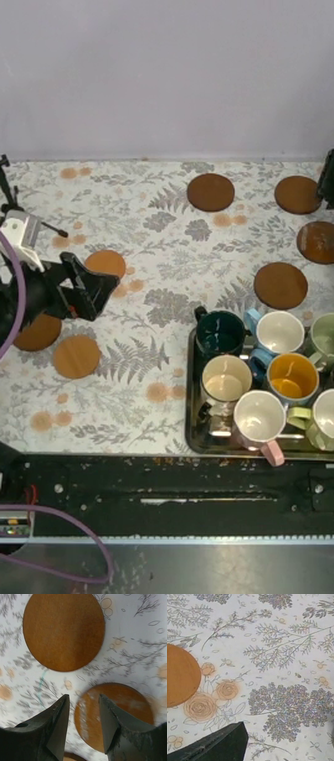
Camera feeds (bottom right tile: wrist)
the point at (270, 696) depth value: 468 mm
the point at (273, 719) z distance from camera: 452 mm
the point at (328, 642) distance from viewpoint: 530 mm
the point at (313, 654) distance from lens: 514 mm
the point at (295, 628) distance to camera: 531 mm
